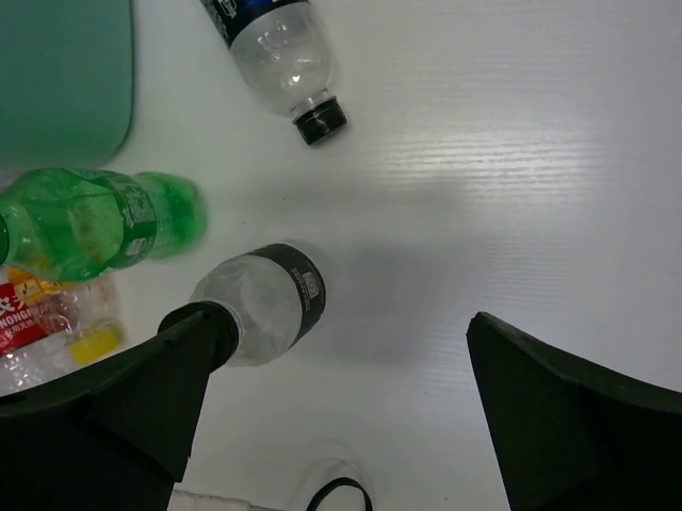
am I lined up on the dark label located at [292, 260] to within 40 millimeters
no

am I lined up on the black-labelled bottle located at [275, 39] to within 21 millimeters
no

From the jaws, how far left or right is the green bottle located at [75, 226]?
left by 13.2 centimeters

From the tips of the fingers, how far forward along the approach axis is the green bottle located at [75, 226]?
around 6.8 centimeters

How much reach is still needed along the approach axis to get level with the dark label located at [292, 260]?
around 7.9 centimeters

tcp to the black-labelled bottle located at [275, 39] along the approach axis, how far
around 16.3 centimeters

